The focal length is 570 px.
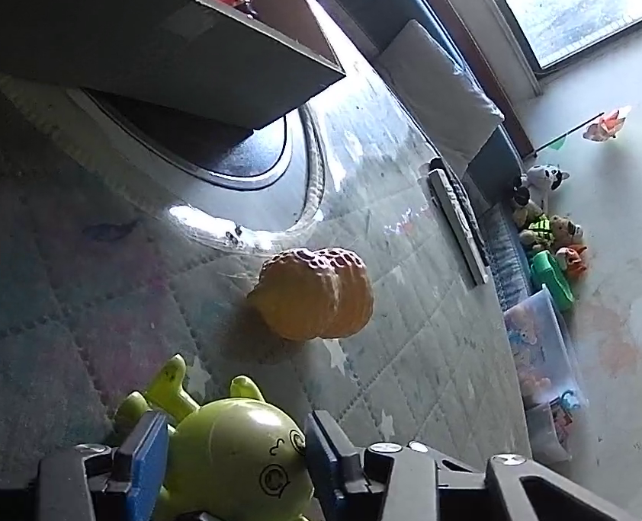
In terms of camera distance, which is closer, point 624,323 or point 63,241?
point 63,241

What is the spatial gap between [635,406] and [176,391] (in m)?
2.200

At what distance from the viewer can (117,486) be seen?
0.311 ft

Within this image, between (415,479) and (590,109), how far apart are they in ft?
10.240

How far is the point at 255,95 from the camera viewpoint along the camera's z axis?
30.2 centimetres

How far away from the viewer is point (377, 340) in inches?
14.51

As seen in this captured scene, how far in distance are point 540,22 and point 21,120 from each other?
3262 mm

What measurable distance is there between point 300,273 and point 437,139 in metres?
1.993

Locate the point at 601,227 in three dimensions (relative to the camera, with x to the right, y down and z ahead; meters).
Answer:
(1.290, -0.160, 2.364)

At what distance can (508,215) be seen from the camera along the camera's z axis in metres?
2.491

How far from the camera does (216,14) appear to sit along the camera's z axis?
206 mm

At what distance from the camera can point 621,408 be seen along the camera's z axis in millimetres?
1925

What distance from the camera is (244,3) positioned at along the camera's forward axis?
29.4 cm

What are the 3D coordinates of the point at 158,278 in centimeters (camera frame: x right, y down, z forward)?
(-6.3, 0.7, 21.7)

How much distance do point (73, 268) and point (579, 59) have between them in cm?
341.4

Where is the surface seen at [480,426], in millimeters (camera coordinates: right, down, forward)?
(150, 150, 492)

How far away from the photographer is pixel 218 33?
224 mm

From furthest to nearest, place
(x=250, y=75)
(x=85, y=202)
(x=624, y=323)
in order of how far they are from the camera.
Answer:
(x=624, y=323), (x=250, y=75), (x=85, y=202)

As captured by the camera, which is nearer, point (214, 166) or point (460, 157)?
point (214, 166)

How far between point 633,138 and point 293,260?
2.784 metres

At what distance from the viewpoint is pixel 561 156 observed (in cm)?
269.3

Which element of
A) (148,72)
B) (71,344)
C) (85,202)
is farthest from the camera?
(148,72)

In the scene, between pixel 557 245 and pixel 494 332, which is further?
pixel 557 245
